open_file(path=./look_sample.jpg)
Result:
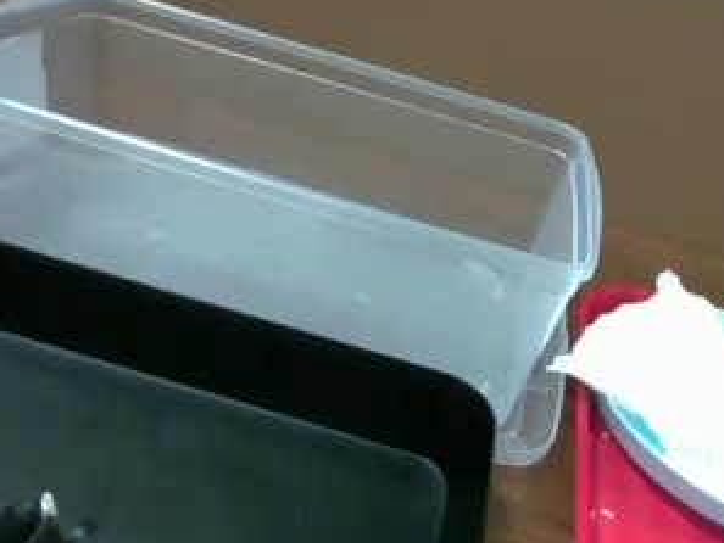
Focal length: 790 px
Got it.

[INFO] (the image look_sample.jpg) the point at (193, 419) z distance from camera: 34.1 cm.
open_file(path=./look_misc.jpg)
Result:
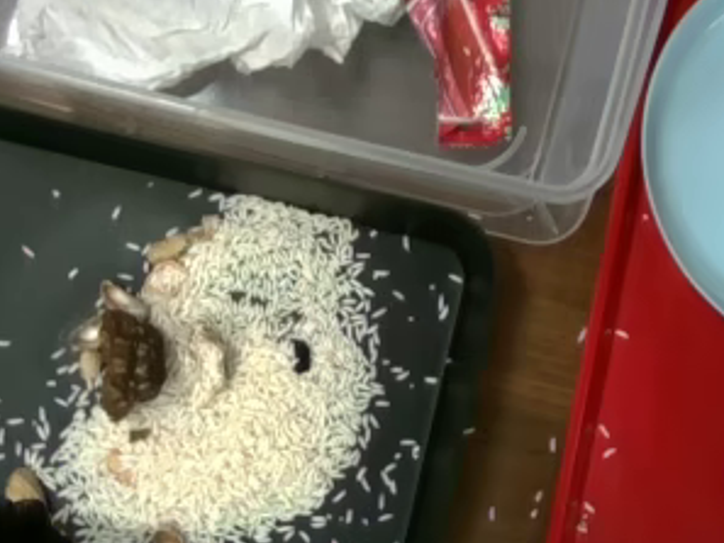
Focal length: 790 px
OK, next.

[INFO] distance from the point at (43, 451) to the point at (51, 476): 1.1 cm.
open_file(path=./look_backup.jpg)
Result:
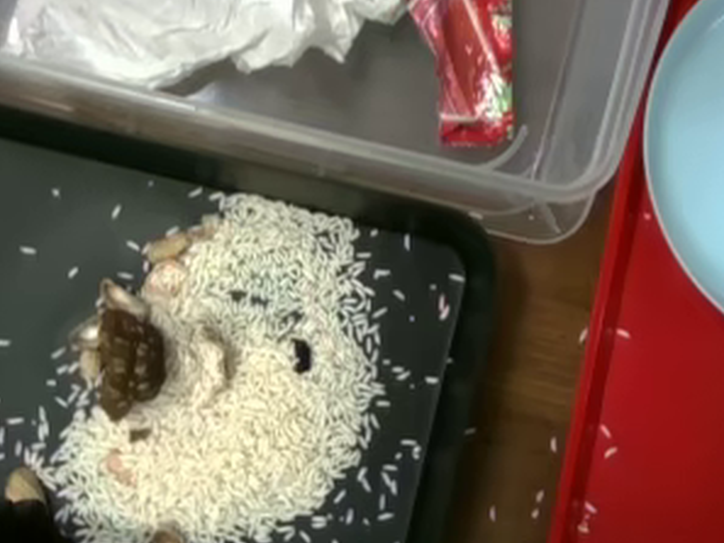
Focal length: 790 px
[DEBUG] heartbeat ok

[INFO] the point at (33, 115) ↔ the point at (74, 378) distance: 11.1 cm.
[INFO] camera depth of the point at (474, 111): 33.2 cm.
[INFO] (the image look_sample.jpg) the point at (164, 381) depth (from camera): 35.8 cm.
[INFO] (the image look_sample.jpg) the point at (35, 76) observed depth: 45.1 cm.
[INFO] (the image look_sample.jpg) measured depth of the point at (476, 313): 32.4 cm.
